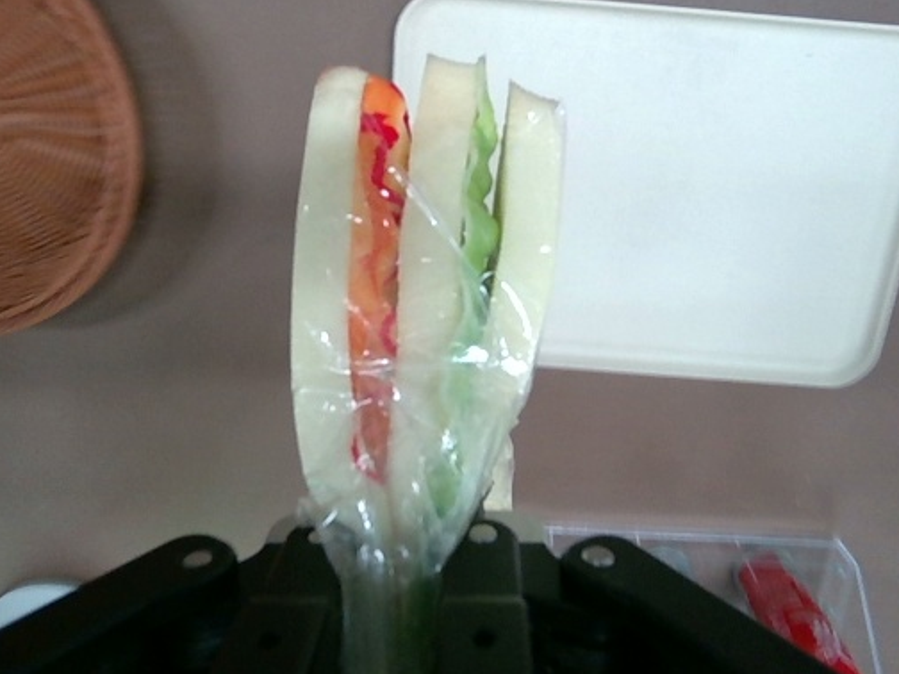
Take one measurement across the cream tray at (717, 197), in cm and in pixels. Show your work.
Real size ≈ 27.0 cm
Edges: (647, 376), (679, 8)
Size in pixels = √((679 - 647)² + (376 - 8)²) = 369 px
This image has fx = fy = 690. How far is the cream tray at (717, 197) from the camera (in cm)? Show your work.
Depth = focal length · real size / size in pixels = 690 · 27.0 / 369 = 50.5 cm
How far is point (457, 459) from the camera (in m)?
0.110
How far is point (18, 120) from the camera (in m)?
0.475
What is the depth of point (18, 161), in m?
0.483
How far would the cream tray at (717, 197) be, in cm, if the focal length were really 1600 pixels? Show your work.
Depth = focal length · real size / size in pixels = 1600 · 27.0 / 369 = 117.1 cm
